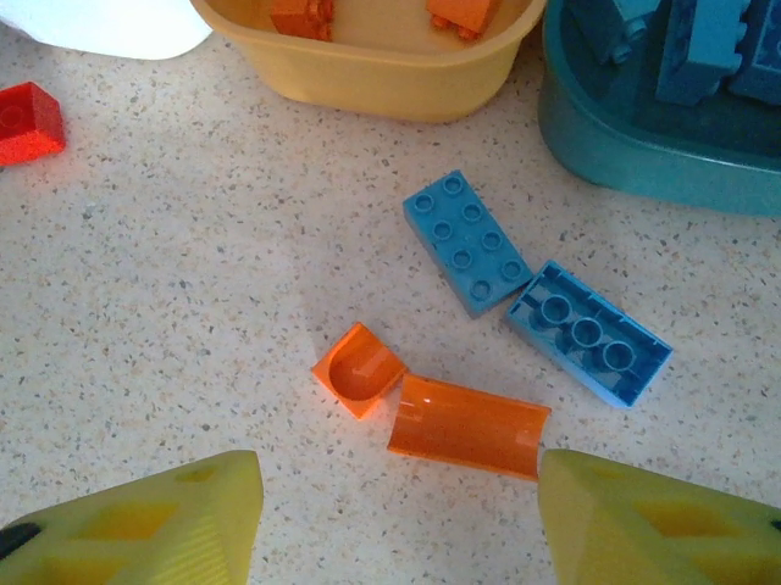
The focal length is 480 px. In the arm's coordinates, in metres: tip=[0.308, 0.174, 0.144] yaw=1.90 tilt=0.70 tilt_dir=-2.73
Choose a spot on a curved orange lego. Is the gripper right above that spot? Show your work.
Curved orange lego: pixel (448, 423)
Going straight down, the gripper lands at: (418, 444)
Offset right in the picture ≈ 0.012 m
Offset up in the picture ≈ 0.007 m
Picture right, in the arm's axes = (cos(yaw), sin(yaw)) = (cos(1.90), sin(1.90)) = (-0.323, 0.946)
Picture up, in the arm's axes = (-sin(yaw), cos(yaw)) = (-0.946, -0.323)
Move = offset right × picture right + offset up × picture up = 0.012 × (-0.323, 0.946) + 0.007 × (-0.946, -0.323) = (-0.010, 0.009) m
New position = tip + move = (0.308, 0.174) + (-0.010, 0.009) = (0.298, 0.183) m
Length of the move = √((-0.010)² + 0.009²) = 0.013 m
Lined up (within 0.02 m)? 0.013 < 0.02, so yes
